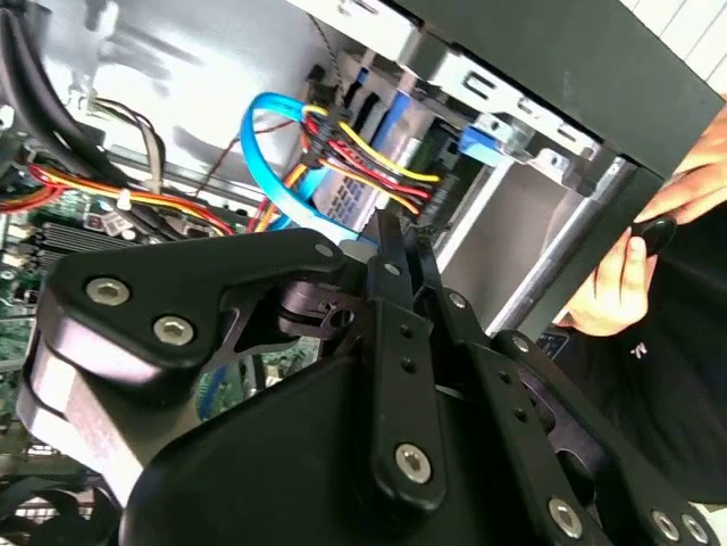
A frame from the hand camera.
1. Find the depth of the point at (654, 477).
Around 8.8 cm.
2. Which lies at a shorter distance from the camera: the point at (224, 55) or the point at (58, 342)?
The point at (58, 342), it seems.
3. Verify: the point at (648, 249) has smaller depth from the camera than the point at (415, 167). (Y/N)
N.
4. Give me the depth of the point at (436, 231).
Close to 19.5 cm.
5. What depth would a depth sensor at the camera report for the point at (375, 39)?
13.1 cm or so.
